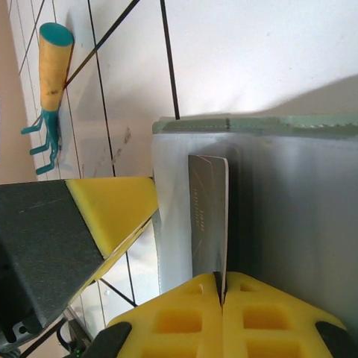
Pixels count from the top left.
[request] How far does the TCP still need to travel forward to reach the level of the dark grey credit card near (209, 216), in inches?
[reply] About 0.7 inches.
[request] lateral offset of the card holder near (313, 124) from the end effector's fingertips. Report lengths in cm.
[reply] 2.6 centimeters to the right to line up with the card holder near (313, 124).
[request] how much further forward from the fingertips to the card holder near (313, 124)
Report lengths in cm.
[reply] It's 1.4 centimeters.
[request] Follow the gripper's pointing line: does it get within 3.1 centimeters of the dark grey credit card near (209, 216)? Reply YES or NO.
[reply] YES
